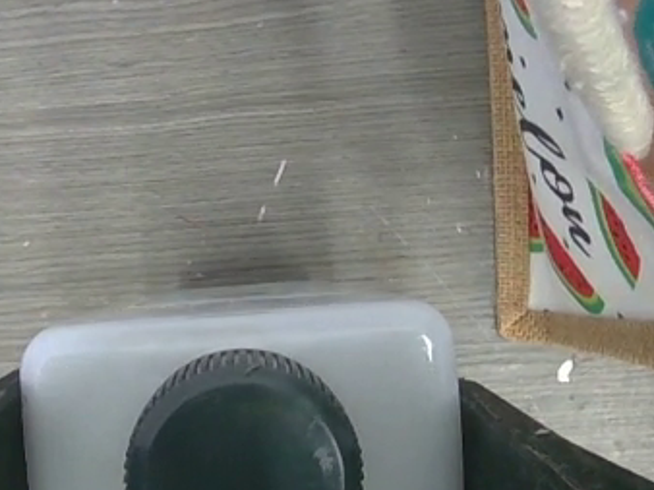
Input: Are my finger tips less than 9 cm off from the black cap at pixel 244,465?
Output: yes
